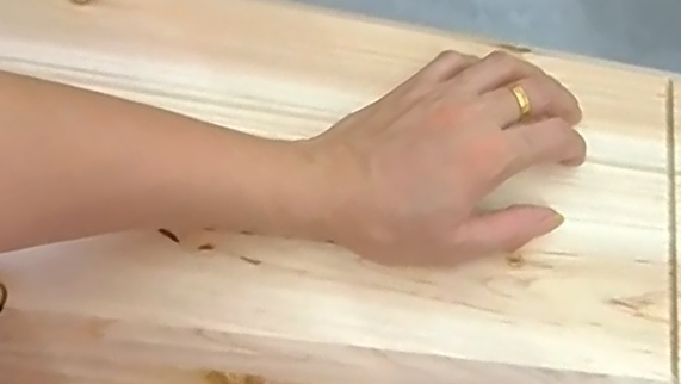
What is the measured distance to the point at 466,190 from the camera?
334 millimetres

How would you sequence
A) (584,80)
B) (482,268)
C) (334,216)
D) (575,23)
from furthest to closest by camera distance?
1. (575,23)
2. (584,80)
3. (482,268)
4. (334,216)

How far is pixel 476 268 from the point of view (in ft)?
1.201

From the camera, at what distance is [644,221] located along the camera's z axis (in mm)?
377

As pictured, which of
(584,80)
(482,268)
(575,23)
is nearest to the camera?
(482,268)

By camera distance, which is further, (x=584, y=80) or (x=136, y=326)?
(x=584, y=80)

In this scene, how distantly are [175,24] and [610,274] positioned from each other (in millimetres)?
288

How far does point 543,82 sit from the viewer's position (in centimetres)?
35.4

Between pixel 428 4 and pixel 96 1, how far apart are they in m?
0.233

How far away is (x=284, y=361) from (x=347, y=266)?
0.059m

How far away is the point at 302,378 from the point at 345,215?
0.311 feet

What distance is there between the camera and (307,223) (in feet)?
1.098

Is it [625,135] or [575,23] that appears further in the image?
[575,23]

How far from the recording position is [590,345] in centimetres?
35.3

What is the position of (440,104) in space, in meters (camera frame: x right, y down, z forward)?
(0.051, -0.045, 0.353)

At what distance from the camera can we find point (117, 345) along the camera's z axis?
0.363 metres

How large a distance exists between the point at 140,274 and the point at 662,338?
10.68 inches

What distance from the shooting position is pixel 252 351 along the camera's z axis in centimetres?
35.8

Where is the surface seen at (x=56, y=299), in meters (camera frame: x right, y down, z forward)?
(-0.148, 0.056, 0.358)

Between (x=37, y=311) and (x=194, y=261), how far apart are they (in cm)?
8.5

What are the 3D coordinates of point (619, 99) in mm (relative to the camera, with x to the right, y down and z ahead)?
(163, -54, 402)

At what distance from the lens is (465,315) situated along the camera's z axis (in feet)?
1.178

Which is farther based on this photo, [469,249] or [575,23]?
[575,23]
